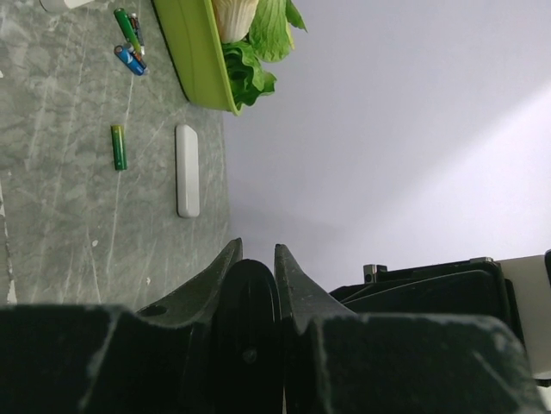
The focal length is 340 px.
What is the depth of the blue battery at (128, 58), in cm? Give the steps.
True size ≈ 4.1 cm
Edge pixels: (116, 46), (143, 74)
Size in the image = sqrt((143 - 116)^2 + (74 - 46)^2) = 39 px
Depth = focal length * true size / size in the image = 340 * 4.1 / 39 = 35.7 cm
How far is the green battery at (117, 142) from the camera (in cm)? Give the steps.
True size ≈ 4.3 cm
Edge pixels: (116, 125), (121, 170)
Size in the image = sqrt((121 - 116)^2 + (170 - 125)^2) = 45 px
Depth = focal length * true size / size in the image = 340 * 4.3 / 45 = 32.5 cm
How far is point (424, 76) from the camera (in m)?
0.76
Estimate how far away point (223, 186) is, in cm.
76.0
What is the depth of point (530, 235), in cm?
78.3
